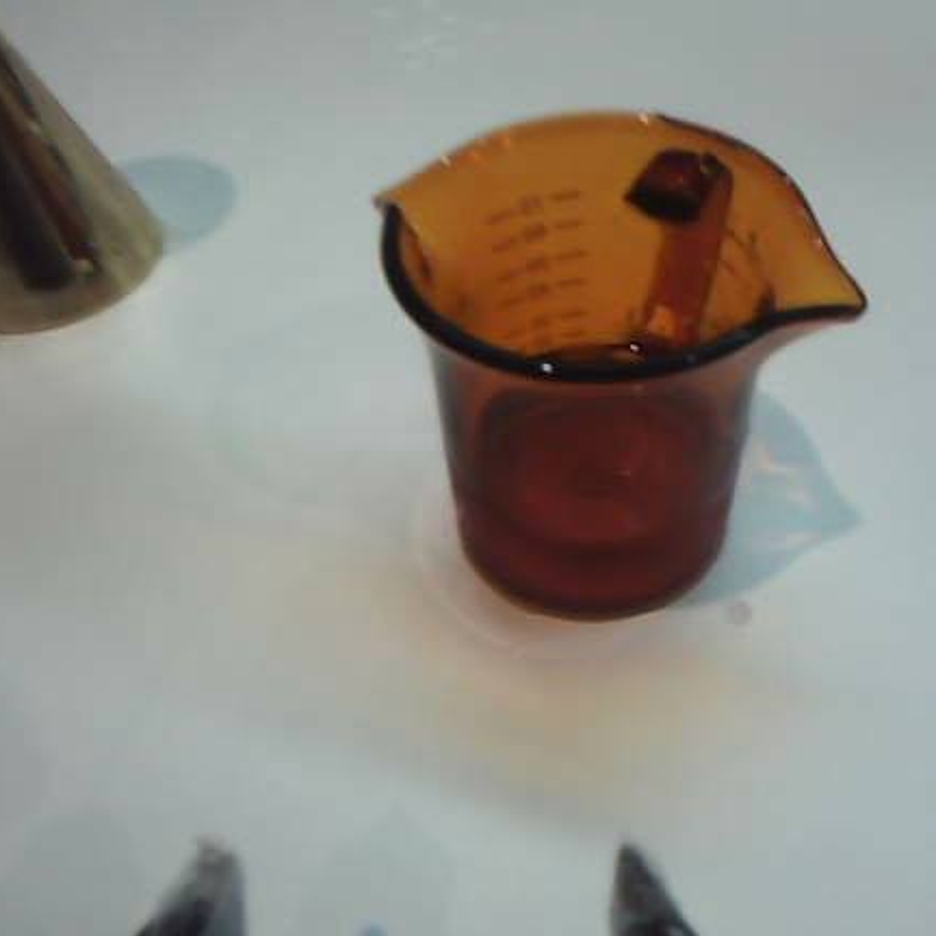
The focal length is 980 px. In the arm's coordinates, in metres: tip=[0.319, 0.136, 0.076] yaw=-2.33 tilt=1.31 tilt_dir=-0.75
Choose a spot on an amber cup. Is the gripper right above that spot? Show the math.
Amber cup: pixel (592, 430)
Where the gripper would land: below the image
Error right in the image ≈ 0.017 m
Error up in the image ≈ 0.058 m
Image right, in the arm's axes = (cos(yaw), sin(yaw)) = (cos(-2.33), sin(-2.33)) = (-0.688, -0.725)
Image up, in the arm's axes = (-sin(yaw), cos(yaw)) = (0.725, -0.688)
Move = error right · image right + error up · image up = 0.017 · (-0.688, -0.725) + 0.058 · (0.725, -0.688) = (0.030, -0.052) m
Target = tip + move = (0.319, 0.136) + (0.030, -0.052) = (0.349, 0.084) m
Length of the move = √(0.030² + (-0.052)²) = 0.060 m
Lined up (within 0.02 m)? 0.060 ≥ 0.02, so no
